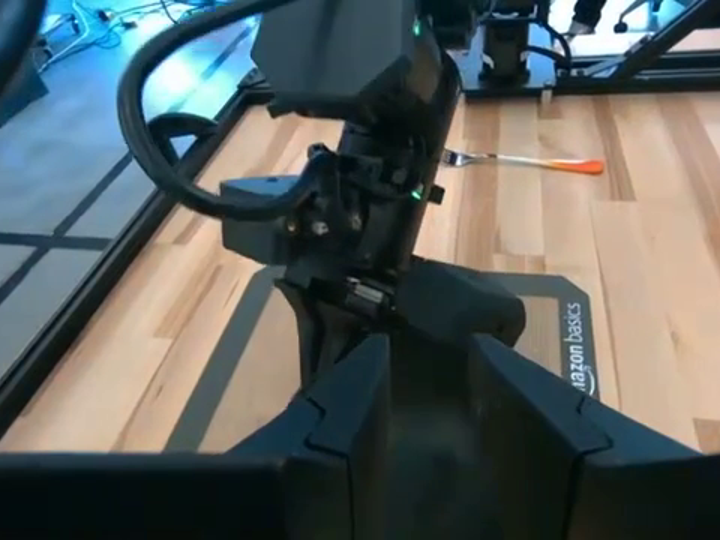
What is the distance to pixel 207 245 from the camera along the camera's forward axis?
50.9cm

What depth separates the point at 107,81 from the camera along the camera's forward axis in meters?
3.253

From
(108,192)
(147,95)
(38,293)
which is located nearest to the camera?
(38,293)

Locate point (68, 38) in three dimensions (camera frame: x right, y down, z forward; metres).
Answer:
(-2.189, -1.744, 3.766)

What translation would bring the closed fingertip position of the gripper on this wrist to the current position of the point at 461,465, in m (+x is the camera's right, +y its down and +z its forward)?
(0.046, 0.100, 0.185)

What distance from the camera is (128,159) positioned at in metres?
2.477

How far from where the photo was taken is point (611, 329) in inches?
14.01

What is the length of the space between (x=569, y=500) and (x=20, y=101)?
3.902 m

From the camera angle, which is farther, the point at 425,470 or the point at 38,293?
the point at 38,293

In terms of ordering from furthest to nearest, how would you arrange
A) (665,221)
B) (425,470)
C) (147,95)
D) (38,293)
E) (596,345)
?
(147,95) → (38,293) → (665,221) → (596,345) → (425,470)

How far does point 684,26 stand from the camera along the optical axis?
522 mm

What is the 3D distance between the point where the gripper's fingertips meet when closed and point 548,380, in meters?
0.033

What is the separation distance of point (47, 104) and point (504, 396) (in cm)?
379.0

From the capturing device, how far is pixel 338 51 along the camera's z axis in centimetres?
17.6

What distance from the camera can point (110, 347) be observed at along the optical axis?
0.434 metres

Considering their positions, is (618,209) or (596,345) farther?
(618,209)

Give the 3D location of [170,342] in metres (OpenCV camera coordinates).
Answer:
(-0.162, 0.063, 0.425)

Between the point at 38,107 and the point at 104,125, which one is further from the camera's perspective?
the point at 38,107

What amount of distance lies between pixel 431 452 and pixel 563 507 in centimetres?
25.5

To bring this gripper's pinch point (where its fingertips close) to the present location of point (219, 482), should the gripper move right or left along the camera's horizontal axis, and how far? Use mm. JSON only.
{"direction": "left", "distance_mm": 27}

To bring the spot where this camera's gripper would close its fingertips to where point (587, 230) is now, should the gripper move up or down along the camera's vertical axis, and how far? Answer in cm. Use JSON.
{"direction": "up", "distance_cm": 5.6}

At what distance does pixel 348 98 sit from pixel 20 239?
2409mm

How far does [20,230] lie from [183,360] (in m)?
2.210

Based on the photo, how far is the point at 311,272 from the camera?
23.6 cm

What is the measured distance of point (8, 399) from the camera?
396mm

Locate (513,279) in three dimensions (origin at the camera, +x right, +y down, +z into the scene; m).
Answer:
(0.131, 0.008, 0.407)

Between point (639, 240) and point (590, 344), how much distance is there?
0.126 meters
